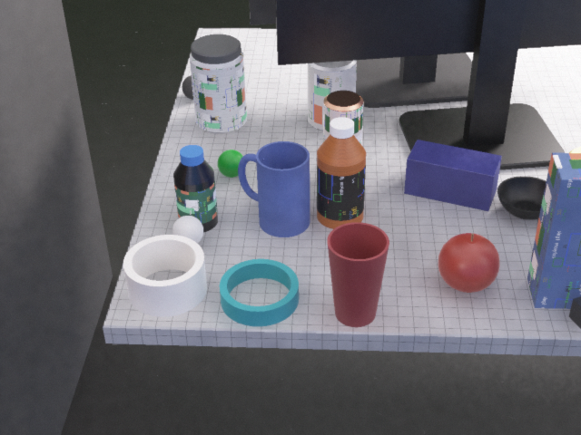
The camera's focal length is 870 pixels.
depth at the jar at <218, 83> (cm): 128.8
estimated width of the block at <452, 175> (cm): 7.7
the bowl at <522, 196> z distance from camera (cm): 119.2
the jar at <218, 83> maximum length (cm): 14.8
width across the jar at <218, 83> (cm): 7.7
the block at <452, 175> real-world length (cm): 12.1
